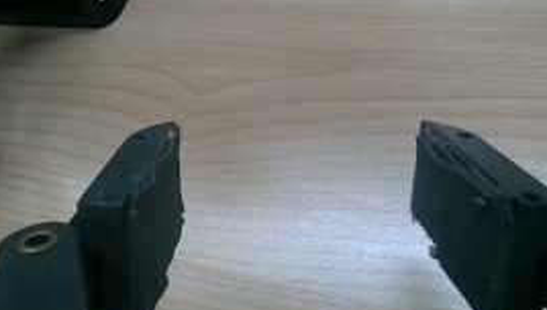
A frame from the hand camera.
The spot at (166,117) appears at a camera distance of 7.9 in.
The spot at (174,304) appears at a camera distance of 6.4 in.
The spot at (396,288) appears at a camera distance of 5.9 in.
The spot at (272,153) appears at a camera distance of 7.1 in.
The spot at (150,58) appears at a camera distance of 8.6 in.
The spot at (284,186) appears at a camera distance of 6.8 in.
